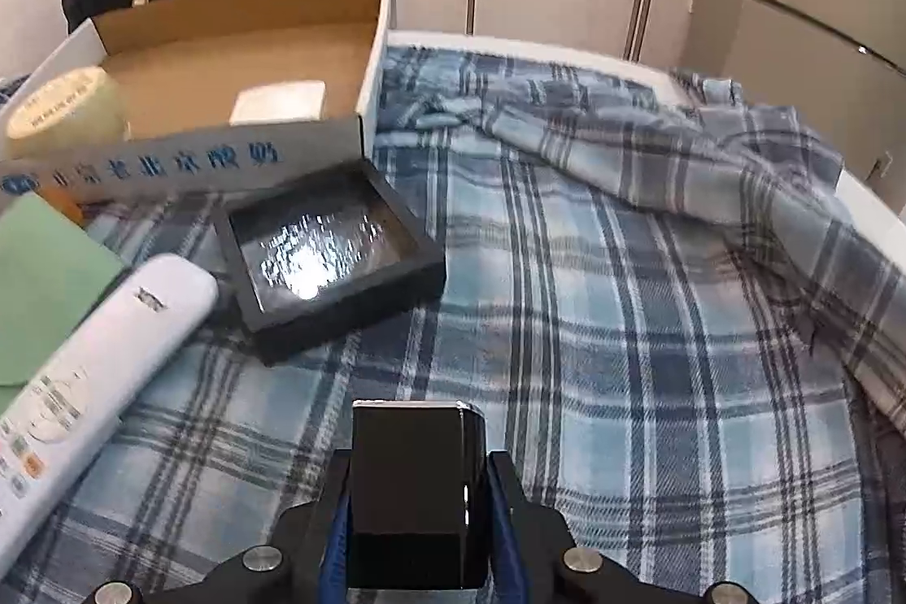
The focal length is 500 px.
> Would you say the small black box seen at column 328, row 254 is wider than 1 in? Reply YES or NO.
YES
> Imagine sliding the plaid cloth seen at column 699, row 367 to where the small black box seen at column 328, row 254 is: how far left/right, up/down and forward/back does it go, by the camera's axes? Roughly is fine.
Left by 5 in, up by 2 in, forward by 1 in
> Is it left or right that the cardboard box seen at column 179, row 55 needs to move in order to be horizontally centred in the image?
Right
